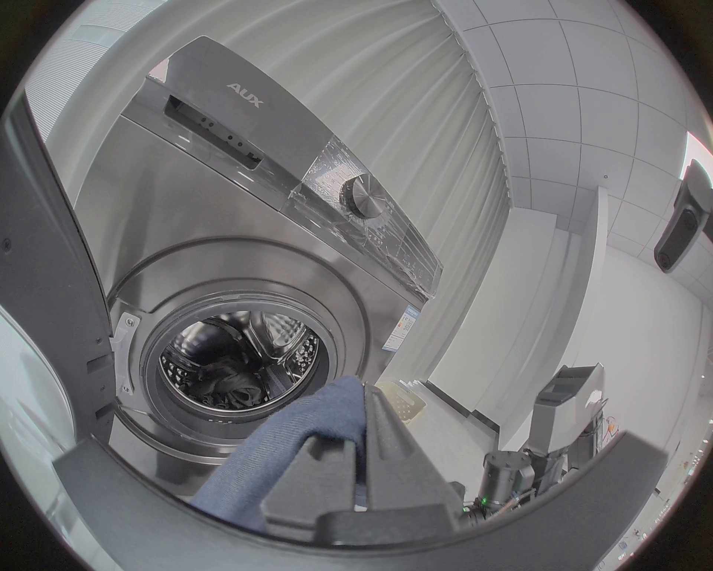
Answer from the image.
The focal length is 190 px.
What's the range from the camera to pixel <211, 203>?
Options: 3.6 cm | 31.9 cm | 15.4 cm | 7.4 cm
Answer: 15.4 cm
Pixel <179, 288> is it farther from camera than pixel <417, 254>?
Options: No | Yes
Answer: No
Pixel <462, 178> and pixel <198, 328>: which of them is farther from the lens?
Options: pixel <198, 328> | pixel <462, 178>
Answer: pixel <462, 178>
distance from camera to pixel <406, 406>?
Options: 90.8 cm | 146.0 cm | 56.5 cm
Answer: 90.8 cm
